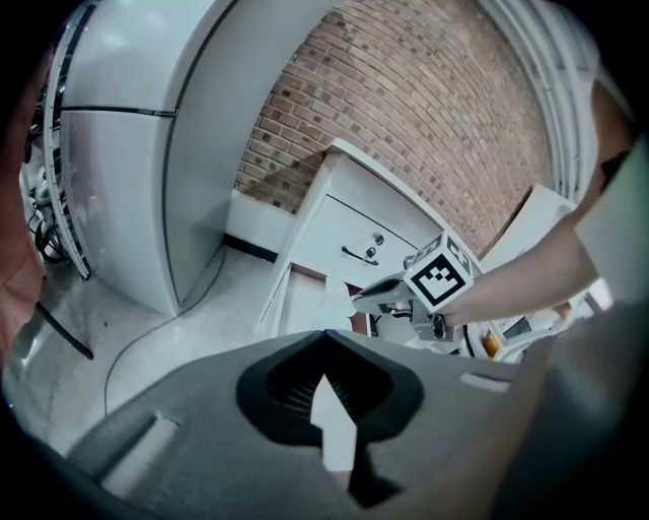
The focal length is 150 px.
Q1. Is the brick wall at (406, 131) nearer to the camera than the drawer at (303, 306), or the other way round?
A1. The drawer sits closer.

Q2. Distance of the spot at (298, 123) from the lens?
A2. It's about 23.0 inches away.

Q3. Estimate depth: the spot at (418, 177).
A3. It's about 30.2 inches away.

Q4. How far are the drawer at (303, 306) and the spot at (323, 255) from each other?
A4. About 8.5 inches, straight-line.

